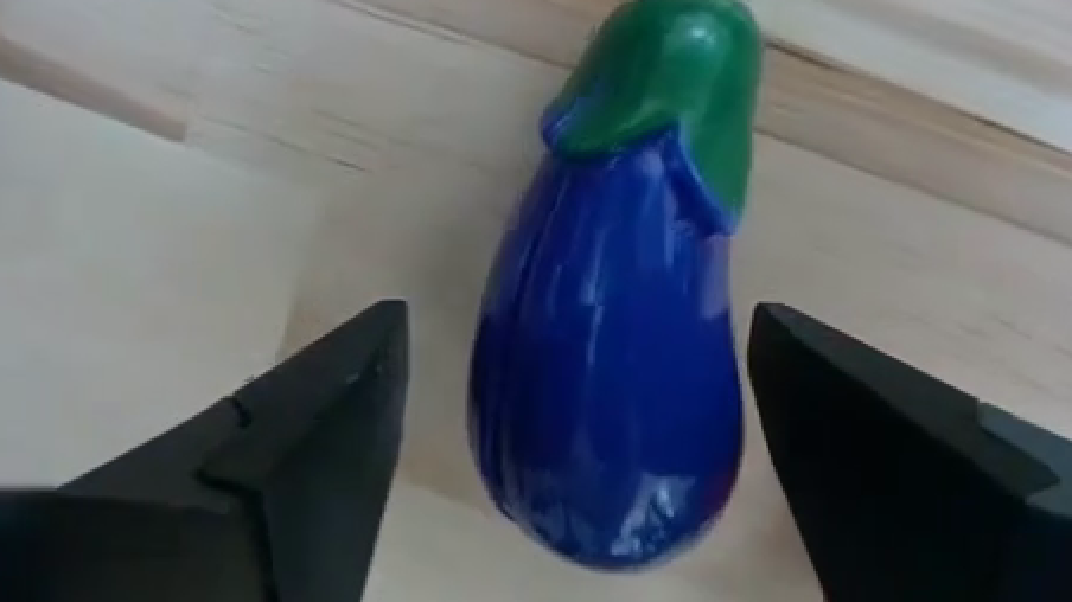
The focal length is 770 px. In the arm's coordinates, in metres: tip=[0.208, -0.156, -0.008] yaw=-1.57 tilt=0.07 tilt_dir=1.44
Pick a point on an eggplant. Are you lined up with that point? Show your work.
Eggplant: at (620, 325)
Spot straight below the gripper: (596, 342)
Offset right in the picture ≈ 0.002 m
Offset up in the picture ≈ 0.013 m
Picture right, in the arm's axes = (cos(yaw), sin(yaw)) = (cos(-1.57), sin(-1.57)) = (0.001, -1.000)
Picture up, in the arm's axes = (-sin(yaw), cos(yaw)) = (1.000, 0.001)
Move = offset right × picture right + offset up × picture up = 0.002 × (0.001, -1.000) + 0.013 × (1.000, 0.001) = (0.013, -0.002) m
Target = tip + move = (0.208, -0.156) + (0.013, -0.002) = (0.221, -0.158) m
Distance to move = √(0.013² + (-0.002)²) = 0.013 m
Lined up (within 0.02 m)? 0.013 < 0.02, so yes
